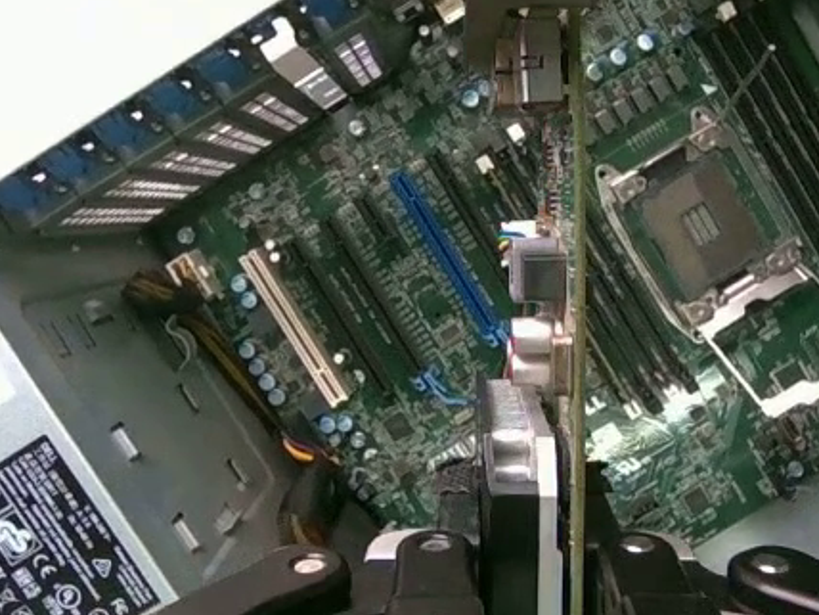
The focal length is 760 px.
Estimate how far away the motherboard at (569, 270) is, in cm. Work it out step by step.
Actual span ≈ 29.3 cm
Endpoints: (419, 36), (731, 522)
Apparent span = √((731 - 419)² + (522 - 36)²) = 578 px
Depth = focal length × actual span / apparent span = 760 × 29.3 / 578 = 38.5 cm
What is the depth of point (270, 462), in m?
0.360
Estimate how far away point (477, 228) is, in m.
0.365
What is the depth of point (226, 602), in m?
0.090
